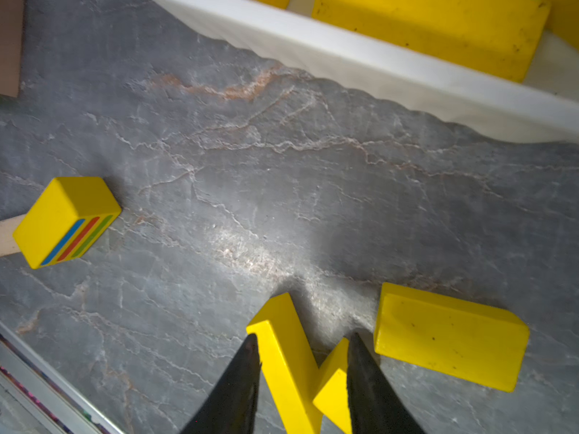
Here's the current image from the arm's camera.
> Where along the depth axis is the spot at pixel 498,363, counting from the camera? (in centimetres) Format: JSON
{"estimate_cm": 10.5}
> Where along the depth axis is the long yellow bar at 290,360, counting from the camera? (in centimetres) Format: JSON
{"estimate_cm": 12.1}
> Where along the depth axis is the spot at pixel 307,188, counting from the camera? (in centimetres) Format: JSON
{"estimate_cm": 13.5}
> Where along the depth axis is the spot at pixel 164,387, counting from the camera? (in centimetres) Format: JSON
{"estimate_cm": 18.4}
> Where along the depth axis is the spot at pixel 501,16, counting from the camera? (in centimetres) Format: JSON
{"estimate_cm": 8.7}
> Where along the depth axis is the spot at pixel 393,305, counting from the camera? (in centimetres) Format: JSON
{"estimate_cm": 11.5}
